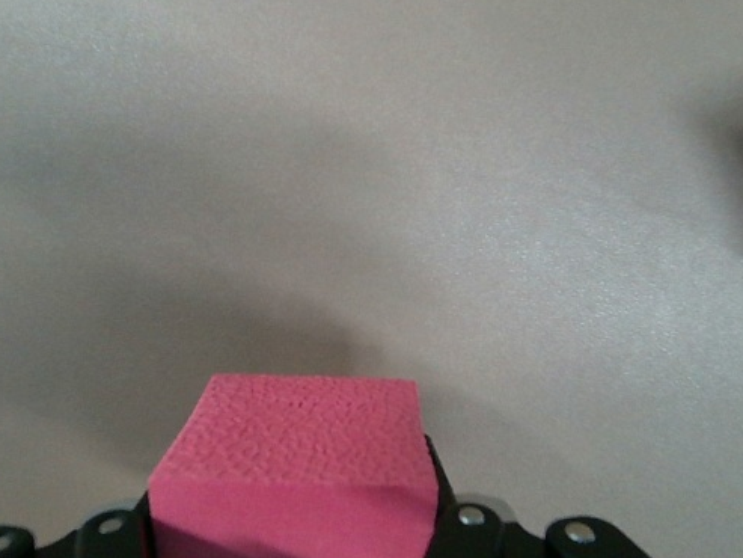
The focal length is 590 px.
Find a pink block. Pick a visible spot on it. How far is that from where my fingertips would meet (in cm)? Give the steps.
Where the fingertips would meet: at (307, 459), depth ≈ 16.4 cm
Pink block: at (293, 489), depth ≈ 11.5 cm
Ahead = object depth − fingertip depth = 11.5 − 16.4 = -4.9 cm
Right of the fingertips ≈ 0.0 cm
Down from the fingertips ≈ -1.2 cm
Total distance = √(ahead² + right² + down²) = √((-4.9)² + 0.0² + (-1.2)²) = 5.0 cm
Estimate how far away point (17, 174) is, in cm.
20.3
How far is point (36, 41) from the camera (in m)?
0.199
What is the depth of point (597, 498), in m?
0.204
